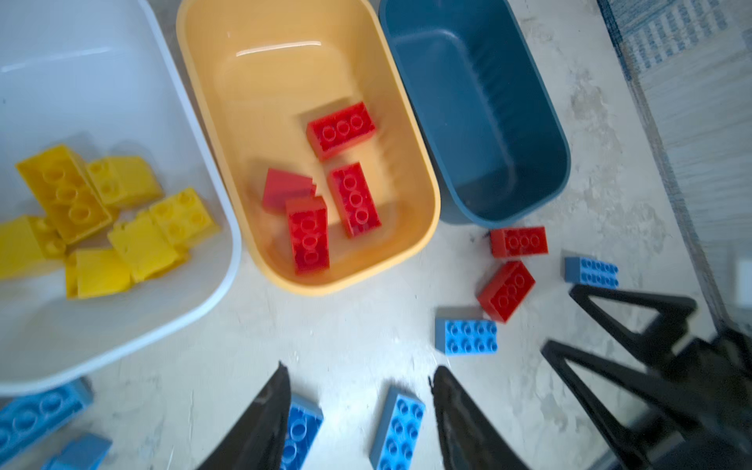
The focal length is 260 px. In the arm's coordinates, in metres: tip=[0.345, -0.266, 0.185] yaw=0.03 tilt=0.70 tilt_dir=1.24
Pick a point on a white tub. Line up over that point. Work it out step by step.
White tub: at (81, 61)
Going straight down, the gripper lands at: (316, 316)
Gap right in the picture ≈ -0.200 m
Gap up in the picture ≈ 0.199 m
Picture right, in the arm's axes = (cos(yaw), sin(yaw)) = (cos(0.03), sin(0.03)) = (1.000, 0.030)
Picture up, in the arm's axes = (-sin(yaw), cos(yaw)) = (-0.030, 1.000)
Move = gap right × picture right + gap up × picture up = -0.200 × (1.000, 0.030) + 0.199 × (-0.030, 1.000) = (-0.206, 0.193) m
New position = tip + move = (0.345, -0.266) + (-0.206, 0.193) = (0.139, -0.073) m
Distance to move = √((-0.206)² + 0.193²) = 0.282 m
Lined up to begin with (within 0.02 m)? 0.282 ≥ 0.02, so no
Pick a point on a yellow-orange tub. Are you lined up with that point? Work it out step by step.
Yellow-orange tub: at (251, 81)
Going straight down, the gripper lands at: (316, 316)
Gap right in the picture ≈ -0.068 m
Gap up in the picture ≈ 0.206 m
Picture right, in the arm's axes = (cos(yaw), sin(yaw)) = (cos(0.03), sin(0.03)) = (1.000, 0.030)
Picture up, in the arm's axes = (-sin(yaw), cos(yaw)) = (-0.030, 1.000)
Move = gap right × picture right + gap up × picture up = -0.068 × (1.000, 0.030) + 0.206 × (-0.030, 1.000) = (-0.074, 0.204) m
New position = tip + move = (0.345, -0.266) + (-0.074, 0.204) = (0.271, -0.062) m
Distance to move = √((-0.074)² + 0.204²) = 0.217 m
Lined up (within 0.02 m)? 0.217 ≥ 0.02, so no
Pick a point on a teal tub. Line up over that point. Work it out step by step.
Teal tub: at (469, 122)
Going straight down, the gripper lands at: (316, 316)
Gap right in the picture ≈ 0.177 m
Gap up in the picture ≈ 0.209 m
Picture right, in the arm's axes = (cos(yaw), sin(yaw)) = (cos(0.03), sin(0.03)) = (1.000, 0.030)
Picture up, in the arm's axes = (-sin(yaw), cos(yaw)) = (-0.030, 1.000)
Move = gap right × picture right + gap up × picture up = 0.177 × (1.000, 0.030) + 0.209 × (-0.030, 1.000) = (0.171, 0.214) m
New position = tip + move = (0.345, -0.266) + (0.171, 0.214) = (0.516, -0.052) m
Distance to move = √(0.171² + 0.214²) = 0.274 m
Lined up to begin with (within 0.02 m)? 0.274 ≥ 0.02, so no
